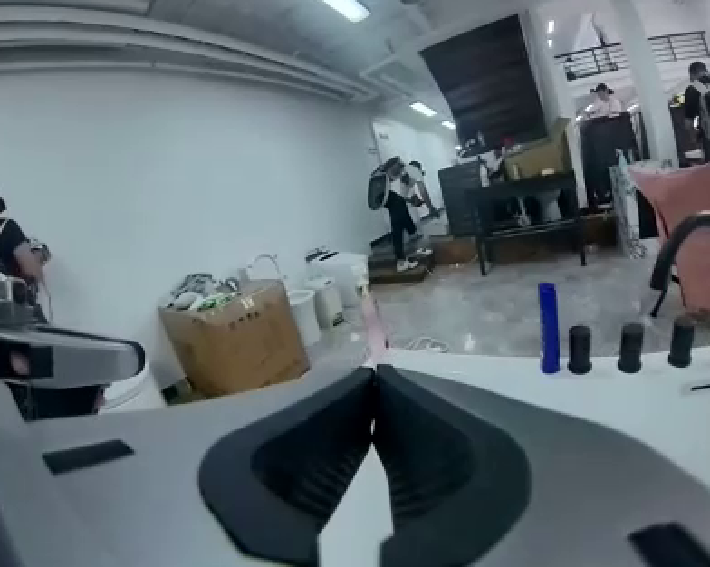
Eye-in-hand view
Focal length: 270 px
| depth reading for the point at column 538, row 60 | 2.2 metres |
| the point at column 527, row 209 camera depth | 2.6 metres |
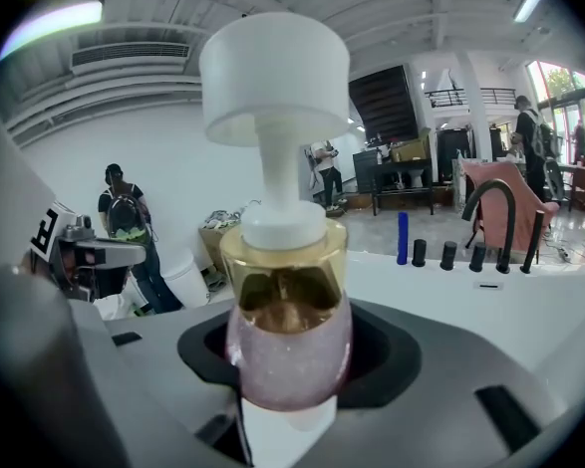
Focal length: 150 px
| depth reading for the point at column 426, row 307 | 0.4 metres |
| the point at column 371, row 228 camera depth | 2.0 metres |
